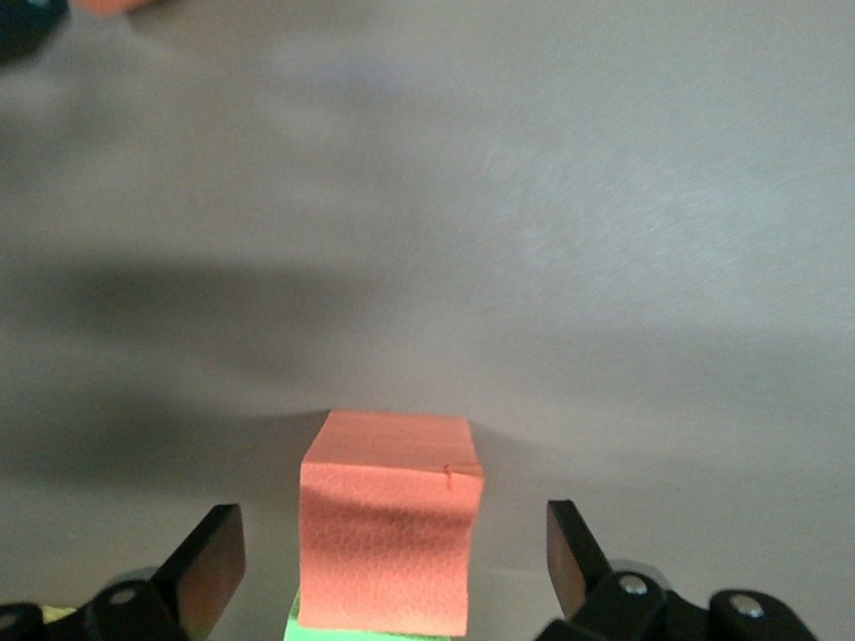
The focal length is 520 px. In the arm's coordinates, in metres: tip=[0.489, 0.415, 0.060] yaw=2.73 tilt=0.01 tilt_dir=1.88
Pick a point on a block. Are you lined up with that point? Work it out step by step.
Block: at (390, 481)
Spot straight below the gripper: (396, 508)
Error right in the picture ≈ -0.002 m
Error up in the picture ≈ 0.009 m
Picture right, in the arm's axes = (cos(yaw), sin(yaw)) = (cos(2.73), sin(2.73)) = (-0.916, 0.400)
Picture up, in the arm's axes = (-sin(yaw), cos(yaw)) = (-0.400, -0.916)
Move = error right × picture right + error up × picture up = -0.002 × (-0.916, 0.400) + 0.009 × (-0.400, -0.916) = (-0.002, -0.009) m
Target = tip + move = (0.489, 0.415) + (-0.002, -0.009) = (0.487, 0.406) m
Length of the move = √((-0.002)² + (-0.009)²) = 0.009 m
Lined up (within 0.02 m)? 0.009 < 0.02, so yes
